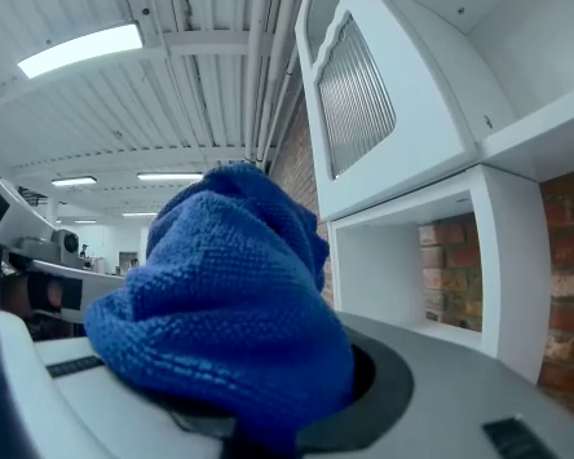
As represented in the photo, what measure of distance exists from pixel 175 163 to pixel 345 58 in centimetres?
346.0

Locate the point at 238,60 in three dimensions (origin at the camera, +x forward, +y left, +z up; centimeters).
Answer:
(147.2, 48.0, 161.7)

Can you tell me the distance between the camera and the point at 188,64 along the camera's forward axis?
1.377 meters

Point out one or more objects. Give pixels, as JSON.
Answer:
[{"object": "bunched blue cloth", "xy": [228, 300]}]

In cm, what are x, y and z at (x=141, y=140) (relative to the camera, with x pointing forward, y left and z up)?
(251.4, 232.0, 137.2)

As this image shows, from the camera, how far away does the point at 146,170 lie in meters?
2.997

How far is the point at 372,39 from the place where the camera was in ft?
0.554

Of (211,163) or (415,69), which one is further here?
(211,163)

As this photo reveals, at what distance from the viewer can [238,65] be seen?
5.032 feet

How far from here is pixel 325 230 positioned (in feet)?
3.889

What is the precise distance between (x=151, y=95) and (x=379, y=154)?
264.5cm

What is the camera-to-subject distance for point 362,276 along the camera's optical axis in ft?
1.218

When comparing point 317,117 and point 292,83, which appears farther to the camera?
point 292,83

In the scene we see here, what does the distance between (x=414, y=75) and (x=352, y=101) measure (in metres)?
0.137

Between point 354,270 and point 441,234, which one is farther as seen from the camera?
point 441,234

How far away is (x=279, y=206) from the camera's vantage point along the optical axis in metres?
0.073

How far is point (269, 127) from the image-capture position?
2005mm

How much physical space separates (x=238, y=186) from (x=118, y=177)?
4488 mm
